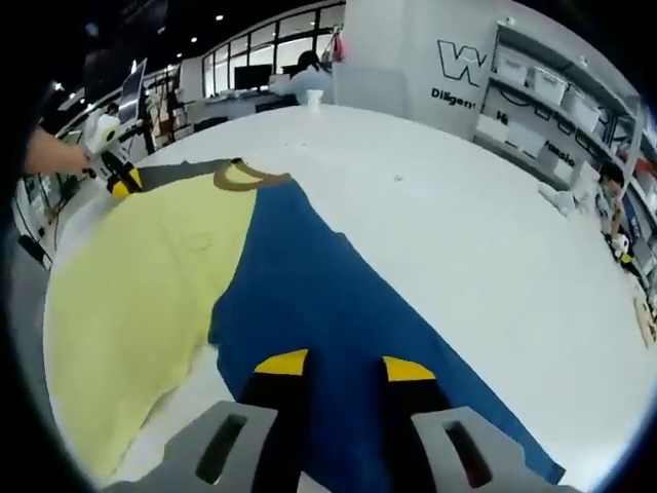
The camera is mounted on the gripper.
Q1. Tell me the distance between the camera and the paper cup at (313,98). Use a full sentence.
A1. The image puts the paper cup at (313,98) at a depth of 71.0 centimetres.

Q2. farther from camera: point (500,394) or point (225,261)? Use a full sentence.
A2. In this photo, of point (500,394) and point (225,261), the more distant one is point (225,261).

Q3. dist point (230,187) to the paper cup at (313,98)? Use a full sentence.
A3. The paper cup at (313,98) lies at a distance from point (230,187) of about 73.0 centimetres.

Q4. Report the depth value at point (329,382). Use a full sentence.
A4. The camera is separated from point (329,382) by 10.9 centimetres.

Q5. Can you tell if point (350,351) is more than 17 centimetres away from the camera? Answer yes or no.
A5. no

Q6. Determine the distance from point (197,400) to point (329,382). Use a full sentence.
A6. Point (197,400) and point (329,382) are 8.4 centimetres apart.

